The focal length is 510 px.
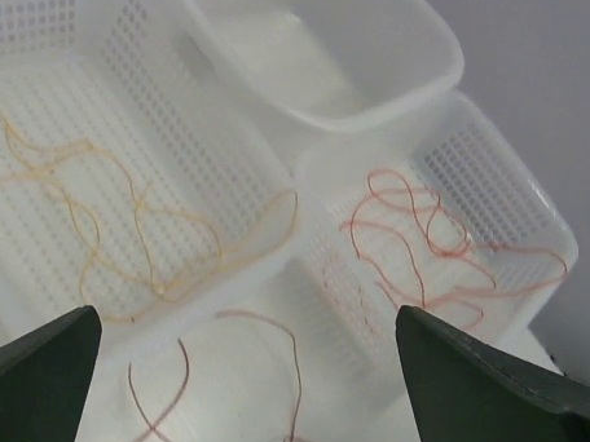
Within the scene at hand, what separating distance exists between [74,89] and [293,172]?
0.802 ft

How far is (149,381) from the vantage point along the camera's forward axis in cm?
41.5

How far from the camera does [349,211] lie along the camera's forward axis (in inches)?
24.54

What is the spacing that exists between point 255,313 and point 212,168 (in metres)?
0.150

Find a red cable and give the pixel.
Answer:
[430, 246]

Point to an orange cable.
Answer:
[93,233]

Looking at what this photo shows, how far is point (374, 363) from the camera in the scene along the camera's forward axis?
0.540 meters

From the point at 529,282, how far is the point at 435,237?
124 millimetres

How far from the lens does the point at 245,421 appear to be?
44.1 cm

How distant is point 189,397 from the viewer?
0.426m

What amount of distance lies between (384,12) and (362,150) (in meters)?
0.238

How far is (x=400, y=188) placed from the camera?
695 mm

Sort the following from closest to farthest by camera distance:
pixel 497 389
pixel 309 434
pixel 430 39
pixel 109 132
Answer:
pixel 497 389 < pixel 309 434 < pixel 109 132 < pixel 430 39

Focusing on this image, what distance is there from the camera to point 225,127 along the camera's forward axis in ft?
1.562

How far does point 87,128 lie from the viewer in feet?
1.621

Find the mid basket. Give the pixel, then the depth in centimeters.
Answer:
(223, 123), 47.7 centimeters

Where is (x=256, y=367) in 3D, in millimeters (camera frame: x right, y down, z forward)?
(-39, 141, 472)

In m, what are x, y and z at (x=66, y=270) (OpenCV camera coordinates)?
(-0.199, 0.043, 0.415)

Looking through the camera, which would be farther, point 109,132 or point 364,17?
point 364,17

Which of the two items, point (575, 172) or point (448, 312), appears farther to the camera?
point (575, 172)
